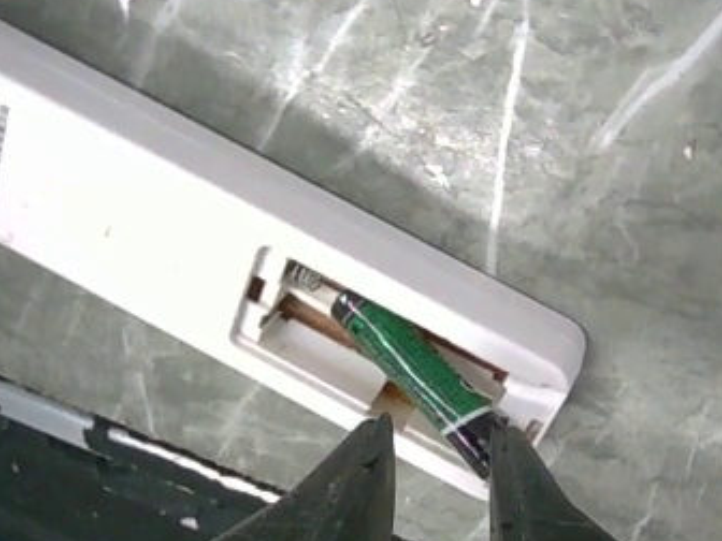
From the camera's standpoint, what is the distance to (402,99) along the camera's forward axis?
17.4 centimetres

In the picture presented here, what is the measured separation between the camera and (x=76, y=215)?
18.8 centimetres

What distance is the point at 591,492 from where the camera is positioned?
189 mm

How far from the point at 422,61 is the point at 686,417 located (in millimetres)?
84

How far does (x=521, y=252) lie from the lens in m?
0.175

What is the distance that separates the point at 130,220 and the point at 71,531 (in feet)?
0.395

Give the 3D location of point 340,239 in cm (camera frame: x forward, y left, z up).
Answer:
(17.1, 0.3, 0.5)

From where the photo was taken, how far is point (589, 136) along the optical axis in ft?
0.528

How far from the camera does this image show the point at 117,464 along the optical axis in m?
0.246

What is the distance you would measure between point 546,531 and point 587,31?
93 mm

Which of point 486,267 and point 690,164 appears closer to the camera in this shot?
point 690,164

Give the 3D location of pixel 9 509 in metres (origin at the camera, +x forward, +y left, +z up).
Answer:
(0.270, 0.097, -0.067)

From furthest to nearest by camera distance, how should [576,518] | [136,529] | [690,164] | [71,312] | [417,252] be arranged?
[136,529], [71,312], [417,252], [690,164], [576,518]

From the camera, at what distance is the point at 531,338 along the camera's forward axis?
0.539ft

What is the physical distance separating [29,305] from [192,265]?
0.243 feet

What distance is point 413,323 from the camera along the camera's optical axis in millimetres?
174

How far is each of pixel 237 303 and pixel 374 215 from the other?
31 mm

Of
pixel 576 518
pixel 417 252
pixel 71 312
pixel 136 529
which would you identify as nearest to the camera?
pixel 576 518

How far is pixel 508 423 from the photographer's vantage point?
172 millimetres

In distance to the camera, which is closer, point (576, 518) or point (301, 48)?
point (576, 518)

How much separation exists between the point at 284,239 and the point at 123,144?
3.5 cm

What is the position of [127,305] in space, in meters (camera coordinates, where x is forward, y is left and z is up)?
(0.193, 0.046, -0.007)

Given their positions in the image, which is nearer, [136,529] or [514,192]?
[514,192]
